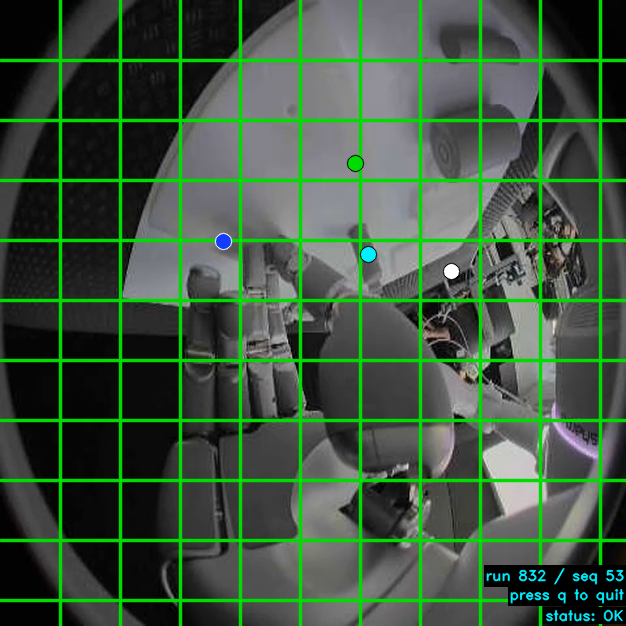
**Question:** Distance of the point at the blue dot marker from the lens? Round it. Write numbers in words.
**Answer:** eleven centimetres

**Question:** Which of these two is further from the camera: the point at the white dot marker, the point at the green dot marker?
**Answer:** the point at the white dot marker

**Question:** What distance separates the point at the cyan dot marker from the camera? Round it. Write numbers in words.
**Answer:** twelve centimetres

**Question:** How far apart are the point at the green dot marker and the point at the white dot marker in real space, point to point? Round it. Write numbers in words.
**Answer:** sixty-two centimetres

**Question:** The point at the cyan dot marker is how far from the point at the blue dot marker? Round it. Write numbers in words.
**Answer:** ten centimetres

